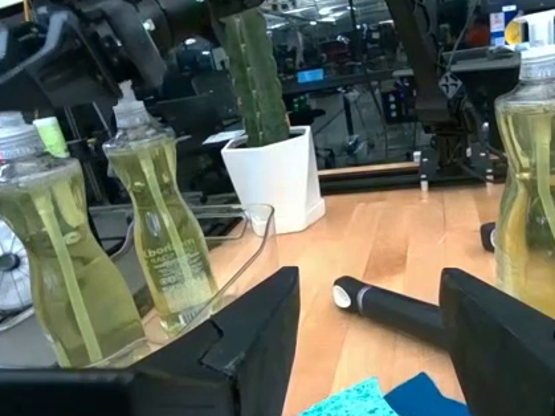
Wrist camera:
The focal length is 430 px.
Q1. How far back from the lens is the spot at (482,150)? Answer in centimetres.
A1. 68.6 cm

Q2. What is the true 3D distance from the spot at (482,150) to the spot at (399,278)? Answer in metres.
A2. 0.350 m

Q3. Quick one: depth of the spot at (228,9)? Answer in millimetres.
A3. 425 mm

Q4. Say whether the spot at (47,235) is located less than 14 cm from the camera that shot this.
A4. No

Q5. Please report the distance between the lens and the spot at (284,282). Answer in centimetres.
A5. 9.4 cm

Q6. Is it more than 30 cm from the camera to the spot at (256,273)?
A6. Yes

